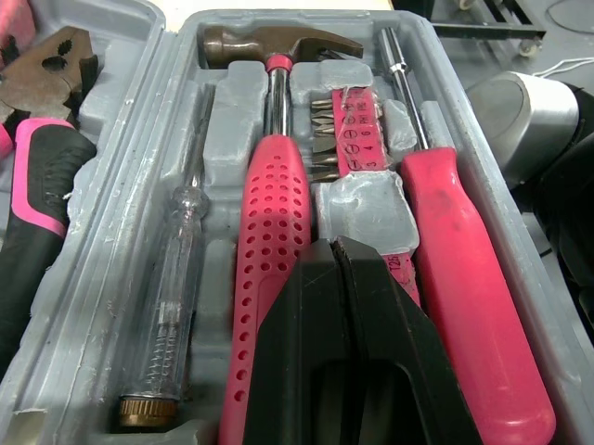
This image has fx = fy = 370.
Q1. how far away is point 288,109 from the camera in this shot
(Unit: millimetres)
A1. Its depth is about 137 mm.

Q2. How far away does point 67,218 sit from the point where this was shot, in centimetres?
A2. 10.5 cm.

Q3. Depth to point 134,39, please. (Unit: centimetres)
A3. Roughly 15.4 cm.

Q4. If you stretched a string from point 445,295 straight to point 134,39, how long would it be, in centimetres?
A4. It comes to 15.7 cm.

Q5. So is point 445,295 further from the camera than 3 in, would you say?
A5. Yes

